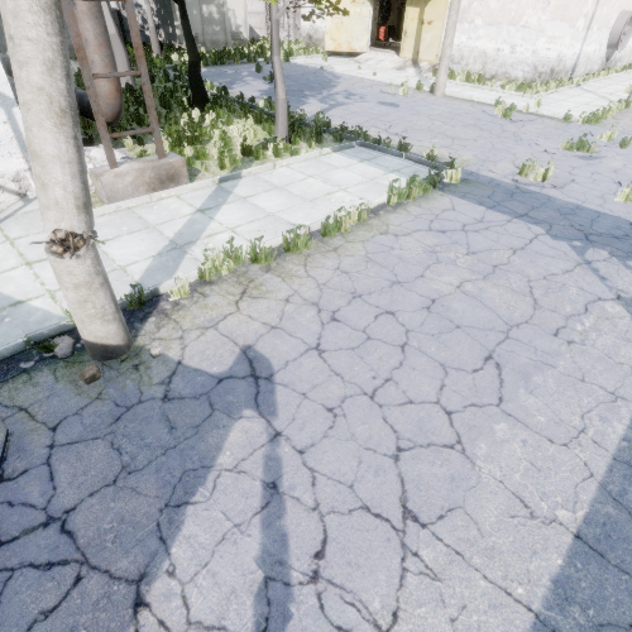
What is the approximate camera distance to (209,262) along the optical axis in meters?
6.20

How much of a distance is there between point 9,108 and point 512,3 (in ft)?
74.8

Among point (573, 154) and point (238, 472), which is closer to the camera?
point (238, 472)

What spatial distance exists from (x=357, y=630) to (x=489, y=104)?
19503mm

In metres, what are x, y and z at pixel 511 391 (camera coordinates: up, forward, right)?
(-0.87, 4.60, 2.27)

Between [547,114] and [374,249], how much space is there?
1367cm

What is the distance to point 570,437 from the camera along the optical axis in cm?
412

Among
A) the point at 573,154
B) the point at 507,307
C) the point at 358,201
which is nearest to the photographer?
the point at 507,307

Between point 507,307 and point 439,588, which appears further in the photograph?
point 507,307

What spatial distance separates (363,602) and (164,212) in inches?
286

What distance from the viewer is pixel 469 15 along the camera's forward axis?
2113 centimetres

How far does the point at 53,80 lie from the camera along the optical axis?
10.8 feet

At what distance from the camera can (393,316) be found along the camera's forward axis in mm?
5634

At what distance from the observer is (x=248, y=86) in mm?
18138

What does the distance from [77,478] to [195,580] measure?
1.49m

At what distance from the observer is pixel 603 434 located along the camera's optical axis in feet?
13.6

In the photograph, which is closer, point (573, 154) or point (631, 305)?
point (631, 305)

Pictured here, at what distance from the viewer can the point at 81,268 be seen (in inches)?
163

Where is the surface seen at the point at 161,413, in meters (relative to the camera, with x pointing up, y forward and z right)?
(-1.02, 4.33, -1.61)

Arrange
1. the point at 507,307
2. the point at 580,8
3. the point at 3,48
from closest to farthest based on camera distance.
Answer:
1. the point at 507,307
2. the point at 580,8
3. the point at 3,48

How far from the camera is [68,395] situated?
452 cm

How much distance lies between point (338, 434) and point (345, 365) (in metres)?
0.97

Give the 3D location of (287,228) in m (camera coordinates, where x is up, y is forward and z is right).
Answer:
(1.67, 7.63, -0.52)
